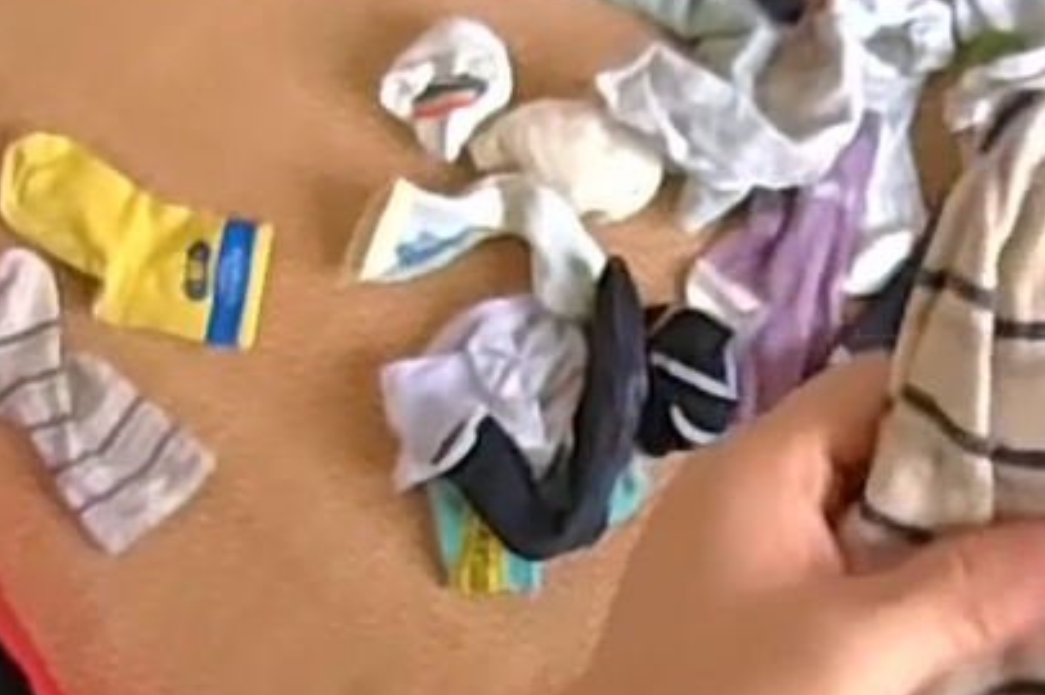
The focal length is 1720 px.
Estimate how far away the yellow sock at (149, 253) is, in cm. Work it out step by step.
Opposite edges: (0, 189), (261, 307)
Actual size: about 14.9 cm
Apparent size = sqrt((261 - 0)^2 + (307 - 189)^2) = 286 px
Depth = focal length * actual size / apparent size = 1720 * 14.9 / 286 = 89.6 cm
